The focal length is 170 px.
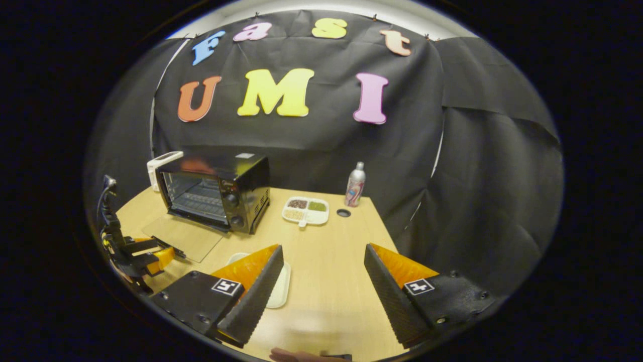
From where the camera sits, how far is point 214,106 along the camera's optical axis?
0.584 m

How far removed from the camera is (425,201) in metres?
0.790

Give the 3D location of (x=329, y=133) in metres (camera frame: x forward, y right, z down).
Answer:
(0.708, 0.034, -0.267)

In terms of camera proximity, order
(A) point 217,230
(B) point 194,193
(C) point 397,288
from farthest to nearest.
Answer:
(B) point 194,193 > (A) point 217,230 > (C) point 397,288

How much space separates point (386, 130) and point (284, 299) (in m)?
0.824

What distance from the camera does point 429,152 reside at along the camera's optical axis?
2.383 feet

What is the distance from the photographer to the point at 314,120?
2.235 ft

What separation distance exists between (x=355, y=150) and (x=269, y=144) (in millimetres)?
408

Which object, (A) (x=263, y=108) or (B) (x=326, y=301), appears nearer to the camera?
(B) (x=326, y=301)

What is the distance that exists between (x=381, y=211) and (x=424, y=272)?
85.1 centimetres

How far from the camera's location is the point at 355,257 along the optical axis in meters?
0.384

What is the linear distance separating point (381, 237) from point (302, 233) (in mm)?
253

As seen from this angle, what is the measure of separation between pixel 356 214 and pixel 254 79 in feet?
2.778

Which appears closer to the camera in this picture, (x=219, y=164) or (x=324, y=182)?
(x=219, y=164)

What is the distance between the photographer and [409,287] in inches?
2.46

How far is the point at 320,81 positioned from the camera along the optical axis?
0.605m

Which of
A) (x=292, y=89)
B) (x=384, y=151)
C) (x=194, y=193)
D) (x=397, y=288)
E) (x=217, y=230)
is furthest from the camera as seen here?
(x=384, y=151)

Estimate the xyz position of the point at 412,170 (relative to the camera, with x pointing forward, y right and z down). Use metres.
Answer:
(0.775, 0.489, -0.085)

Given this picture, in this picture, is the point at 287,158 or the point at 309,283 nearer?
the point at 309,283

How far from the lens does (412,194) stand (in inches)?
32.74

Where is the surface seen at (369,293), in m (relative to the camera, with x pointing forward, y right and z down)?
(0.269, 0.105, 0.276)

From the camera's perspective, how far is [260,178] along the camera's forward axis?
485 millimetres

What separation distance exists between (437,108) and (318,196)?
848mm
